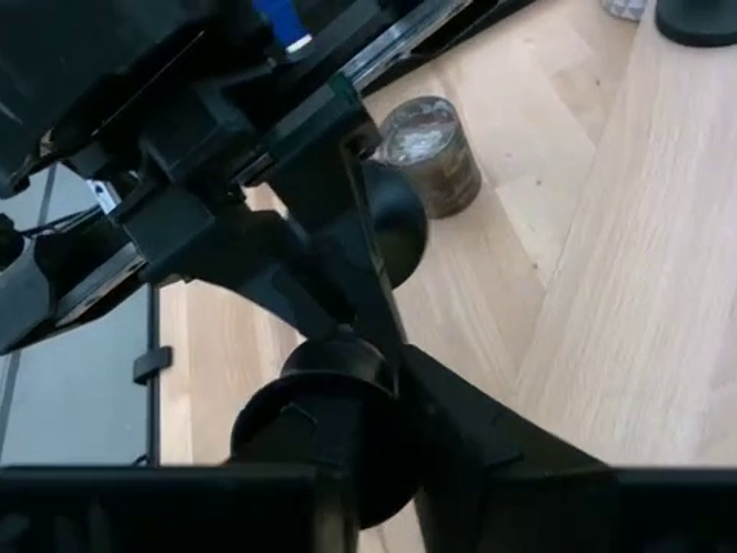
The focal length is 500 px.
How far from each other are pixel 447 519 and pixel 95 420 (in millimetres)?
2111

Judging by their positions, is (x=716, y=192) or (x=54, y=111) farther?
(x=716, y=192)

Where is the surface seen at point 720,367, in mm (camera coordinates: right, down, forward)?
(153, 40, 227)

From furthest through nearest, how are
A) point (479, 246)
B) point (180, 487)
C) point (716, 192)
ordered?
point (479, 246) → point (716, 192) → point (180, 487)

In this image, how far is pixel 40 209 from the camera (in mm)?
2738

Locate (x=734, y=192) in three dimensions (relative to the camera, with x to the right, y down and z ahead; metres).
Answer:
(0.179, -0.041, 0.257)

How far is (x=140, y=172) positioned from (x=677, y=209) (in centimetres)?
25.7

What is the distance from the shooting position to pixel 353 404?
0.248 feet

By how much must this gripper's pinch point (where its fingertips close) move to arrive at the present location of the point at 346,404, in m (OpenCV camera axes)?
(-0.005, 0.000, -0.035)

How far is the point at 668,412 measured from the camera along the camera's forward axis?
227 mm

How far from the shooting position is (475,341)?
0.431 m

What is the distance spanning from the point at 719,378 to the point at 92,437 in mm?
2048

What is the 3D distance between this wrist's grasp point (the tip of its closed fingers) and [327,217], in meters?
0.045

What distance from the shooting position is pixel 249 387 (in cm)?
50.5

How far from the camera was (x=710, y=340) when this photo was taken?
23.3cm

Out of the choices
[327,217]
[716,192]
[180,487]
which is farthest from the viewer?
[716,192]

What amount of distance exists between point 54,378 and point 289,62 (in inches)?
93.50

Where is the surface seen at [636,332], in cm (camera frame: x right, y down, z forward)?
(12.8, 2.7, 24.7)

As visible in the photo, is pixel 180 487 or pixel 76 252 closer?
pixel 180 487

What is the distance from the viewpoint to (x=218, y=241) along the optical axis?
5.09 inches

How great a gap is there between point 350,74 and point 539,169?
382 mm

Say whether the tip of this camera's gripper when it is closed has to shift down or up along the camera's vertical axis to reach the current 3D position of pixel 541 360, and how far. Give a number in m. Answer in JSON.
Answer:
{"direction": "down", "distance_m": 0.023}

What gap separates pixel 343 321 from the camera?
0.143 metres

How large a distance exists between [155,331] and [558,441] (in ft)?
2.006

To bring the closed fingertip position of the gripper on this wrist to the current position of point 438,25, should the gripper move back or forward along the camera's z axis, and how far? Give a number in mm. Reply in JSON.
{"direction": "forward", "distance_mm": 32}

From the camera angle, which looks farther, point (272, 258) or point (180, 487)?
point (272, 258)

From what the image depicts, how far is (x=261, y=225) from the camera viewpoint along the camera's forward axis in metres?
0.142
